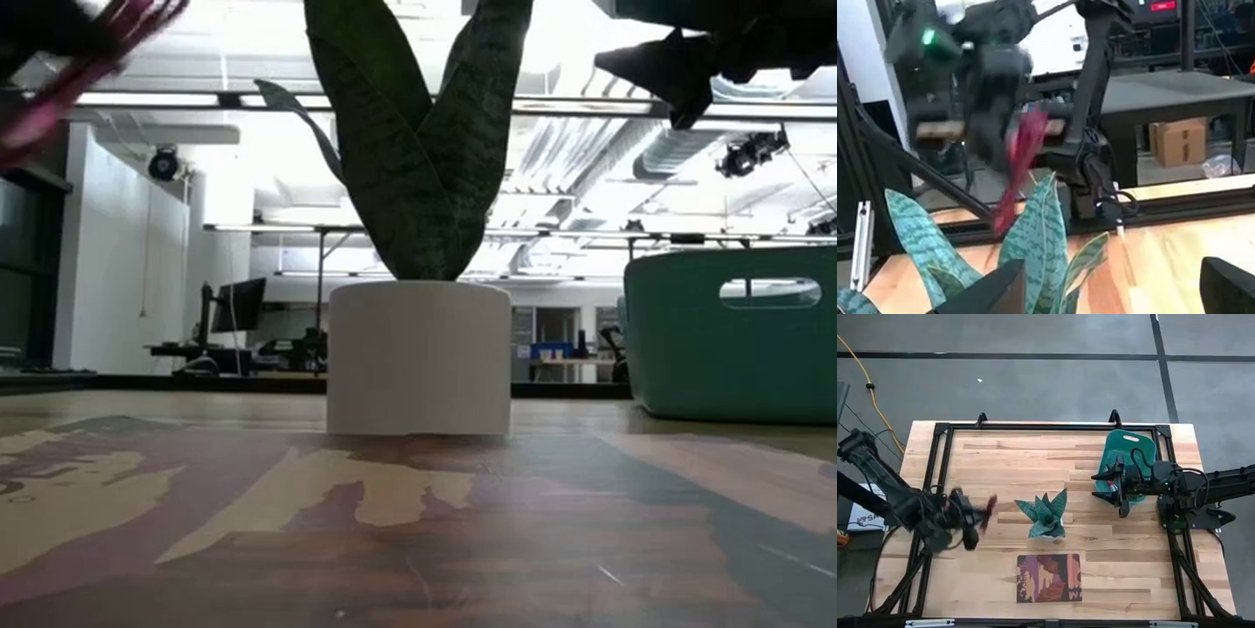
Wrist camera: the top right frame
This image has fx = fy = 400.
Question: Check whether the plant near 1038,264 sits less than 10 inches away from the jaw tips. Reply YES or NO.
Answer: YES.

